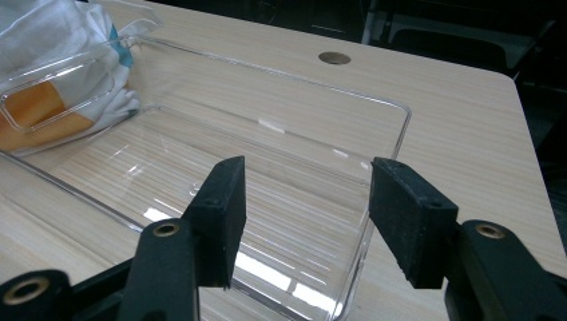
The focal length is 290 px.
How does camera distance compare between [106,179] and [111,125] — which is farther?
[111,125]

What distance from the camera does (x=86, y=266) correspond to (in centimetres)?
18.1

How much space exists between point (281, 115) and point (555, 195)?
3.835 feet

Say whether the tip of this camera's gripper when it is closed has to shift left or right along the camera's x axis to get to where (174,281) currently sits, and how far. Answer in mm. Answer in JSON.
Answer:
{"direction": "left", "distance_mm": 28}

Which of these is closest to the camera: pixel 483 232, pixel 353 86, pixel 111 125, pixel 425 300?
pixel 483 232

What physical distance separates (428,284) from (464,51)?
3.706 feet

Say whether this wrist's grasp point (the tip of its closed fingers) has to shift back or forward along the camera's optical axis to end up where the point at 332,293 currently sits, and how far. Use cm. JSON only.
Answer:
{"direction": "forward", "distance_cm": 6.3}

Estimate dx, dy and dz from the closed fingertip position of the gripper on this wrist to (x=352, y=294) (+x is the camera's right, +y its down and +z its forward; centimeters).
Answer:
(3.3, 7.5, 6.3)

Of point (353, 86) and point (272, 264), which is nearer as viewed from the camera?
point (272, 264)

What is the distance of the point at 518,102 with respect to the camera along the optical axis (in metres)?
0.365

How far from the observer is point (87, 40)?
0.249m

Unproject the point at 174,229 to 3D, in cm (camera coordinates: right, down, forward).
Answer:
(-2.5, 1.6, 6.8)

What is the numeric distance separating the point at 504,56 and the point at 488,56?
0.057 metres

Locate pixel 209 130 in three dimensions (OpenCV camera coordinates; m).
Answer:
(-0.074, -0.030, 0.293)

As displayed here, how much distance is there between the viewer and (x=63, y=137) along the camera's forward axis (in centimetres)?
26.2

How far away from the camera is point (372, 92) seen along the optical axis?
36.6cm

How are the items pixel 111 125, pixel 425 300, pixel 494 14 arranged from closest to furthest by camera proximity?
pixel 425 300 → pixel 111 125 → pixel 494 14

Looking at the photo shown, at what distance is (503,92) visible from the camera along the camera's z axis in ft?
1.254

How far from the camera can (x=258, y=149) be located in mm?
274

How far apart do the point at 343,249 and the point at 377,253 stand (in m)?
0.023

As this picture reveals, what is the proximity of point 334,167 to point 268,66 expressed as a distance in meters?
0.217

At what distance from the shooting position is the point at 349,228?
8.34 inches

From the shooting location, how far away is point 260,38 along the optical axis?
19.40 inches

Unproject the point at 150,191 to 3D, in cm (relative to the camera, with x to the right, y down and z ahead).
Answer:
(-10.5, 2.5, 22.9)

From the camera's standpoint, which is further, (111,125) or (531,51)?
(531,51)

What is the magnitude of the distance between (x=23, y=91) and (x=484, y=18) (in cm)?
119.5

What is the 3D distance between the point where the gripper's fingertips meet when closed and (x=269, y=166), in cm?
14.6
